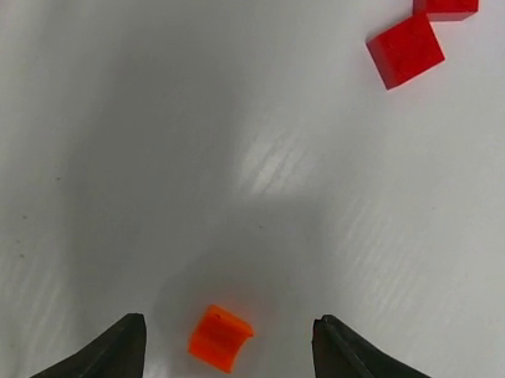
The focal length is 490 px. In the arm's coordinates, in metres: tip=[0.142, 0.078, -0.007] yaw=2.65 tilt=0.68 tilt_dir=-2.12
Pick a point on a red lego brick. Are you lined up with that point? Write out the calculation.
Red lego brick: pixel (404, 50)
Going straight down, the gripper lands at: (225, 320)
Gap right in the picture ≈ 0.053 m
Gap up in the picture ≈ 0.083 m
Picture right, in the arm's axes = (cos(yaw), sin(yaw)) = (cos(2.65), sin(2.65)) = (-0.882, 0.472)
Picture up, in the arm's axes = (-sin(yaw), cos(yaw)) = (-0.472, -0.882)
Move = gap right × picture right + gap up × picture up = 0.053 × (-0.882, 0.472) + 0.083 × (-0.472, -0.882) = (-0.086, -0.048) m
Goal = tip + move = (0.142, 0.078) + (-0.086, -0.048) = (0.056, 0.030) m
Length of the move = √((-0.086)² + (-0.048)²) = 0.098 m
Lined up (within 0.02 m)? 0.098 ≥ 0.02, so no
